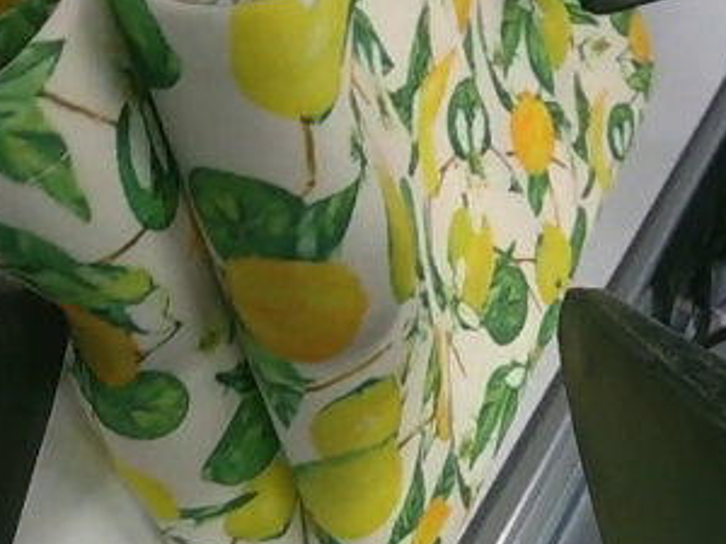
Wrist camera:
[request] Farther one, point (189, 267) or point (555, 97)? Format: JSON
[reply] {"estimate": "point (555, 97)"}
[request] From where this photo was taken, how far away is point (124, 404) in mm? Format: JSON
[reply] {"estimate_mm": 147}
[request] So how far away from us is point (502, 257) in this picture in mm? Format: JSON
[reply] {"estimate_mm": 240}
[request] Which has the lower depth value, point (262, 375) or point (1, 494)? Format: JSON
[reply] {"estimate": "point (1, 494)"}
